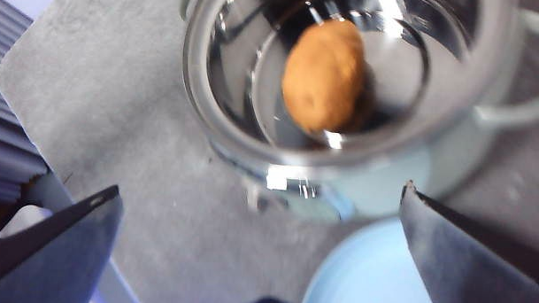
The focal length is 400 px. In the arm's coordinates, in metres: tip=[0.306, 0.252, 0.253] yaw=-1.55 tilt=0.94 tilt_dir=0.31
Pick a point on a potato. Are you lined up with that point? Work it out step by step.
Potato: at (324, 75)
Going straight down, the gripper lands at: (364, 285)
Offset right in the image ≈ 0.003 m
Offset up in the image ≈ 0.133 m
Image right, in the arm's axes = (cos(yaw), sin(yaw)) = (cos(-1.55), sin(-1.55)) = (0.021, -1.000)
Image up, in the arm's axes = (-sin(yaw), cos(yaw)) = (1.000, 0.021)
Move = offset right × image right + offset up × image up = 0.003 × (0.021, -1.000) + 0.133 × (1.000, 0.021) = (0.133, 0.000) m
Goal = tip + move = (0.306, 0.252) + (0.133, 0.000) = (0.439, 0.252) m
Distance to move = √(0.133² + 0.000²) = 0.133 m
Lined up (within 0.02 m)? 0.133 ≥ 0.02, so no
